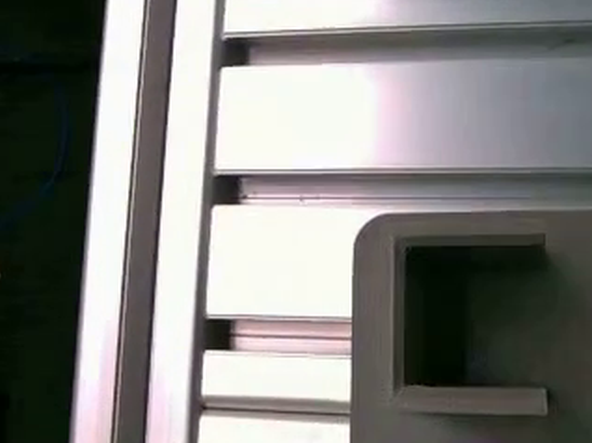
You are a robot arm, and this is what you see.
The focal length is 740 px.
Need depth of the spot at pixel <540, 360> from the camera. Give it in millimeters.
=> 150 mm
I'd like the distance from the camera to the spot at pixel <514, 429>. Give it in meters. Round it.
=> 0.15 m
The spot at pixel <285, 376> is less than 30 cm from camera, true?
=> yep
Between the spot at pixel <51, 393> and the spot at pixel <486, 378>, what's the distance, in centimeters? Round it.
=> 115 cm
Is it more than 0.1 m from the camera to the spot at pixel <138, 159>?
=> yep
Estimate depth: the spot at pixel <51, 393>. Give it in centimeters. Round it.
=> 120 cm
